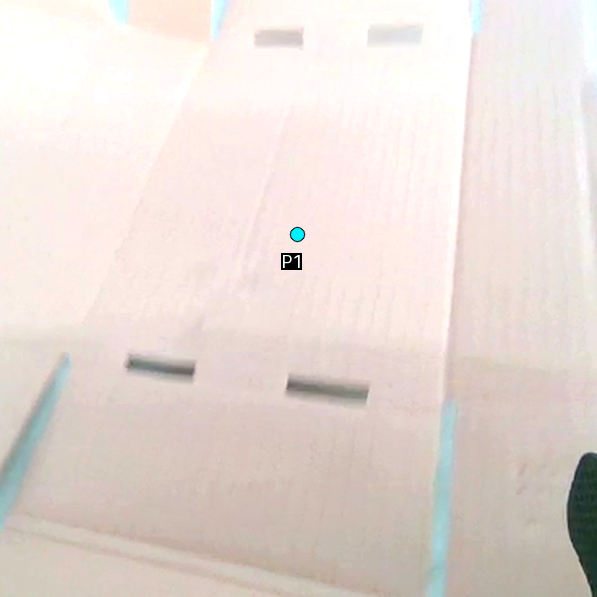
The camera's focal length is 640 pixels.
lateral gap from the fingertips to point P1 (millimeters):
right: 14
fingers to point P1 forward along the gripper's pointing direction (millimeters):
122
